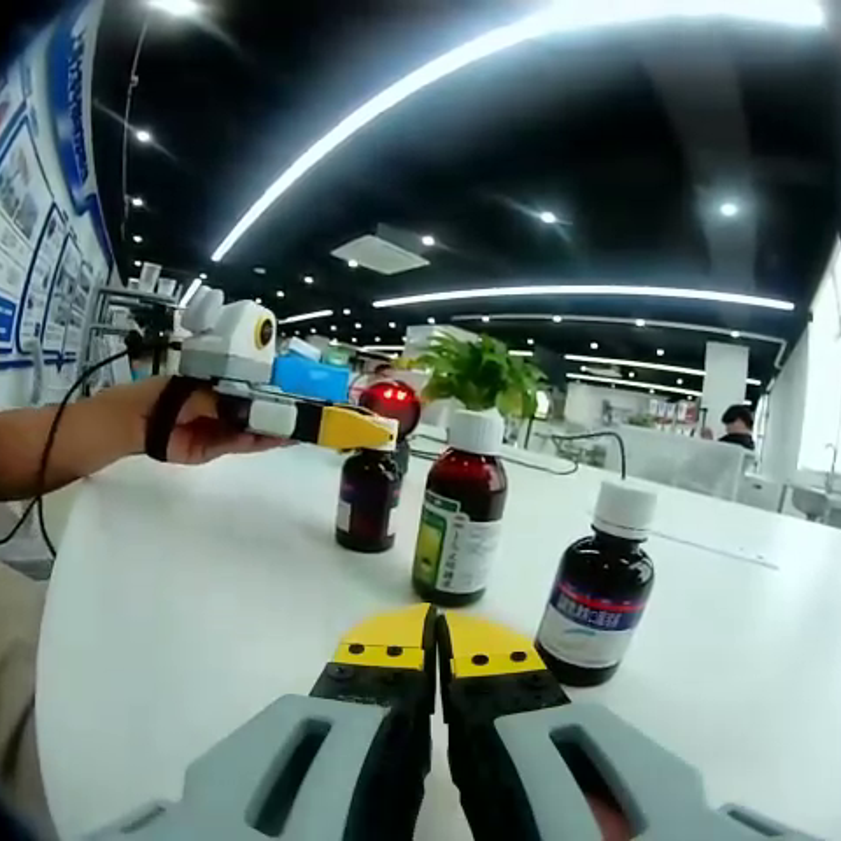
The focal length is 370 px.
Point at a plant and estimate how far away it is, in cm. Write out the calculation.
Location: (480, 375)
Endpoints: (418, 362), (537, 383)
Span in pixels = √((537 − 418)² + (383 − 362)²) = 121 px
Real span ≈ 32.1 cm
Distance = focal length × real span / span in pixels = 370 × 32.1 / 121 = 98.2 cm
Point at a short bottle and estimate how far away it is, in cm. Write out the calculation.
Location: (372, 473)
Endpoints: (340, 496), (397, 504)
Span in pixels = √((397 − 340)² + (504 − 496)²) = 58 px
Real span ≈ 4.3 cm
Distance = focal length × real span / span in pixels = 370 × 4.3 / 58 = 27.4 cm
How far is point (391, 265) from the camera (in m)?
4.226
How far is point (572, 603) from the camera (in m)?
0.140
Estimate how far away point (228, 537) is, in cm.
23.1
